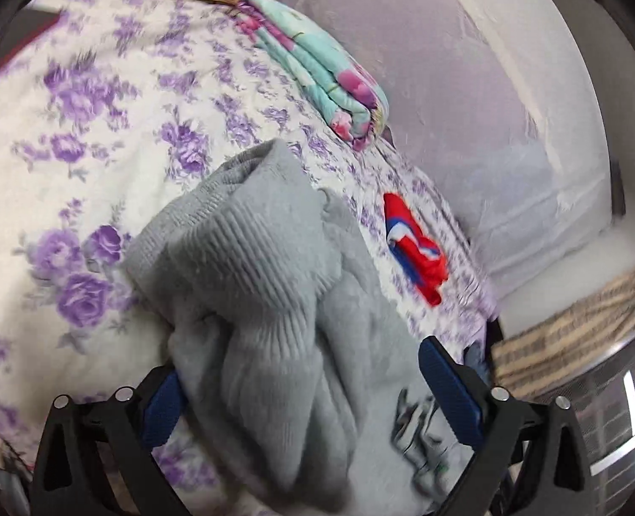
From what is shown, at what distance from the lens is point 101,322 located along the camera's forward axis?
0.07m

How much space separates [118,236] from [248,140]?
15.0 centimetres

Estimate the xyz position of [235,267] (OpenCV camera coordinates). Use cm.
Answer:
(-2.3, 0.3, 6.9)

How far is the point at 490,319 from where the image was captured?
0.96 m

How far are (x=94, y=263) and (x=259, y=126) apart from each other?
0.681 feet

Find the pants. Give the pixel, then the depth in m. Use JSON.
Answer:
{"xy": [272, 311], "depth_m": 0.073}

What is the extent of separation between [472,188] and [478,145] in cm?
16.3

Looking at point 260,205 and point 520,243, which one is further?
point 520,243

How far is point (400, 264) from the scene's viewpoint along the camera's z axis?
45.5cm

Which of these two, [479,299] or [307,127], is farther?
[479,299]

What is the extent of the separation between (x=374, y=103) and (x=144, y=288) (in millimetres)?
496

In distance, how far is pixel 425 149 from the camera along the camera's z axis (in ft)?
2.60

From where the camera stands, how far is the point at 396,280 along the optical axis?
0.40m

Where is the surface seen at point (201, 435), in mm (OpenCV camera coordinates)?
(-48, 73, 82)

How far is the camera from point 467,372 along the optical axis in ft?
0.25

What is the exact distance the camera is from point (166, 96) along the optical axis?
0.450ft

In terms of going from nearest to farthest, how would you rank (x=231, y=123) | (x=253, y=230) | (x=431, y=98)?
(x=253, y=230) < (x=231, y=123) < (x=431, y=98)

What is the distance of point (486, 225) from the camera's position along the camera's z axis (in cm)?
85.7
